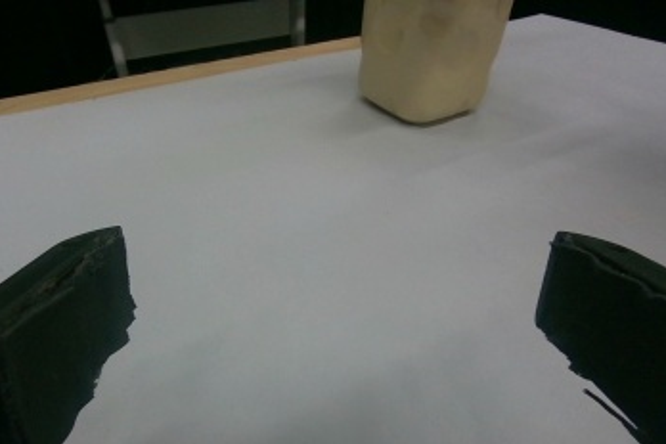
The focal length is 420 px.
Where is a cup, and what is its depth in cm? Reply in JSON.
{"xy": [431, 58], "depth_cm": 27.9}
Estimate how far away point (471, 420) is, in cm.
14.7
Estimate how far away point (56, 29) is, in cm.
134.6
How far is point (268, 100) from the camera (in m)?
0.36
